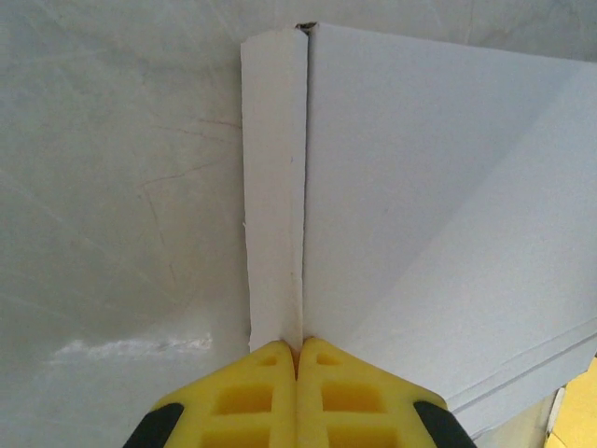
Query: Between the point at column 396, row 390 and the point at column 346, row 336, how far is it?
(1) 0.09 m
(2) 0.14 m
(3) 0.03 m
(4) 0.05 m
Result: 3
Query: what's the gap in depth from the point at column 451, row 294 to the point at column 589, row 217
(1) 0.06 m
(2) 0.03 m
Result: 2
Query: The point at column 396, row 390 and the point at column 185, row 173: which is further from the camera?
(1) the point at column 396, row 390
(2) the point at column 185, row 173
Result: 2
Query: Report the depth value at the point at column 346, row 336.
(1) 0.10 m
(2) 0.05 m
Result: 1
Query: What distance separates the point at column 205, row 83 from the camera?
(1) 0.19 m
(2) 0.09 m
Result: 2
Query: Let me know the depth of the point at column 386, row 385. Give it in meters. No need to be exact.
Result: 0.07 m
